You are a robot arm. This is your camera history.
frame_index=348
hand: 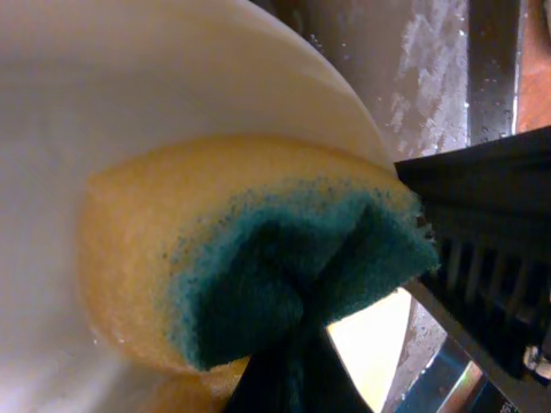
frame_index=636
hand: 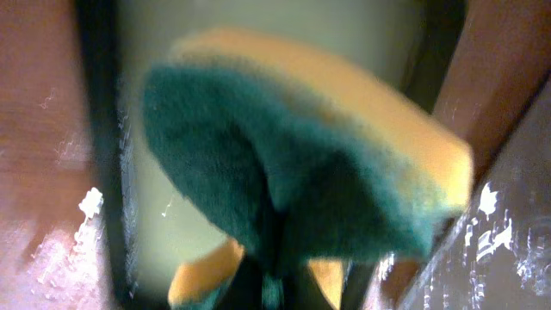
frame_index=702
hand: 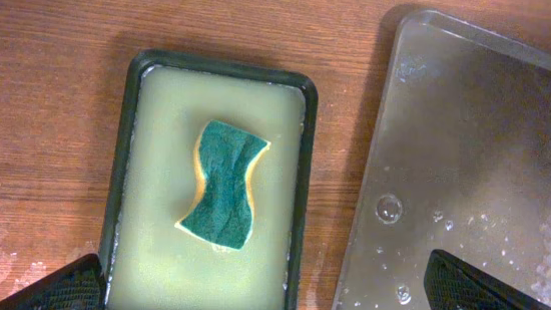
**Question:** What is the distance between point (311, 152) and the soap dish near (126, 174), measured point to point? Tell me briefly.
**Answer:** Somewhere around 0.194 metres.

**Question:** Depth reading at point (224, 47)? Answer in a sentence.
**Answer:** Point (224, 47) sits about 0.371 metres away.

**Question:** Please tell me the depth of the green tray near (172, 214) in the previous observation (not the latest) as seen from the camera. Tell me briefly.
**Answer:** Maybe 0.218 metres.

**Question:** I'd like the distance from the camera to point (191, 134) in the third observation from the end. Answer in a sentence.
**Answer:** It's 0.085 metres away.

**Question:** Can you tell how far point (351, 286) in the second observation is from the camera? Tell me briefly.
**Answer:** Close to 0.229 metres.

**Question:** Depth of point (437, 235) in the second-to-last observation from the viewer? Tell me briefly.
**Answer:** 0.221 metres or so.

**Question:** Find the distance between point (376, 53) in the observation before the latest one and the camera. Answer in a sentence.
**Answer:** I'd say 0.170 metres.

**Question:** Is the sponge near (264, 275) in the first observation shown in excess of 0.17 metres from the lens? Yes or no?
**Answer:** no

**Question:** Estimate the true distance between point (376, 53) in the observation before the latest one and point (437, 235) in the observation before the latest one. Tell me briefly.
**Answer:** ~0.152 metres

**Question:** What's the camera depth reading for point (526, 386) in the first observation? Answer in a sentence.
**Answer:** It's 0.077 metres away.

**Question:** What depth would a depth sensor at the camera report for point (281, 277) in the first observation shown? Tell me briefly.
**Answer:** Looks like 0.084 metres.

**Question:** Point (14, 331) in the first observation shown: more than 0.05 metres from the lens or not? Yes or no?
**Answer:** yes

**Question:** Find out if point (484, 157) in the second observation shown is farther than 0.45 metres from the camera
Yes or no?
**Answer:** no

